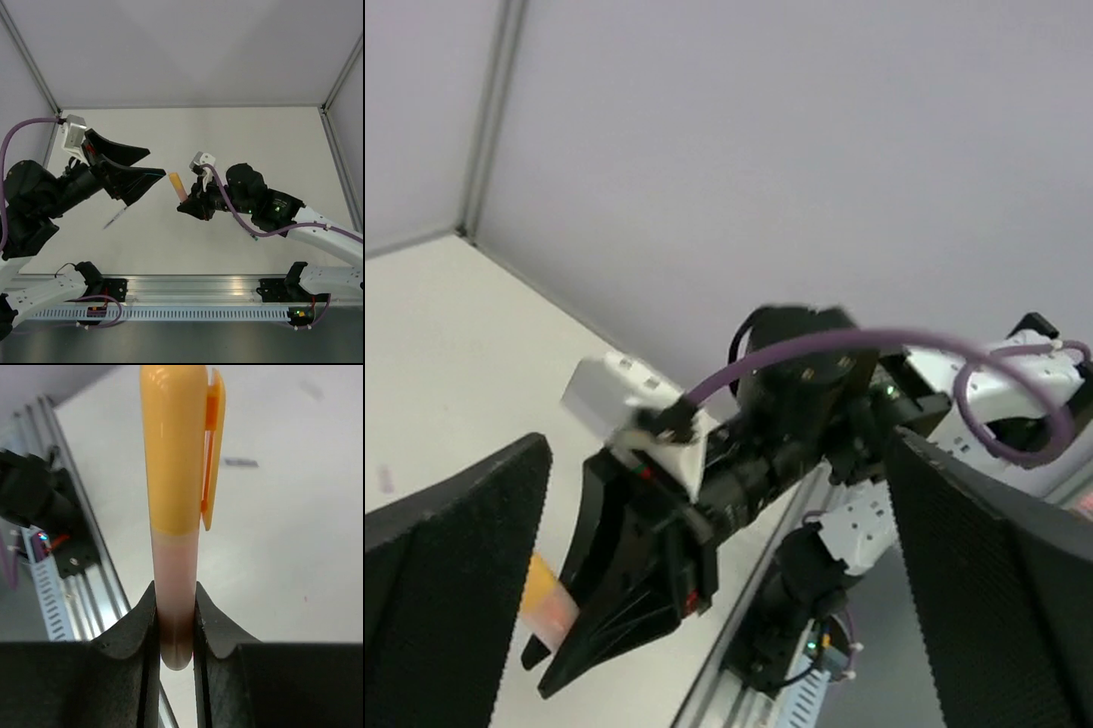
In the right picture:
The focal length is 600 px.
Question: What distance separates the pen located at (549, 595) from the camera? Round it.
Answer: It's 29 centimetres away.

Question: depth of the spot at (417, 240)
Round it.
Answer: It's roughly 93 centimetres from the lens.

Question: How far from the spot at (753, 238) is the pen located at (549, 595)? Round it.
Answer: Somewhere around 64 centimetres.

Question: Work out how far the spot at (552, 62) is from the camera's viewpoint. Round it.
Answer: That's 85 centimetres.

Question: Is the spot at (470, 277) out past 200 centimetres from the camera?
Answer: no

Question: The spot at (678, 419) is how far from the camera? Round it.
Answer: Estimated at 26 centimetres.

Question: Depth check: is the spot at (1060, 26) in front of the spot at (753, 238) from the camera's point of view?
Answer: yes

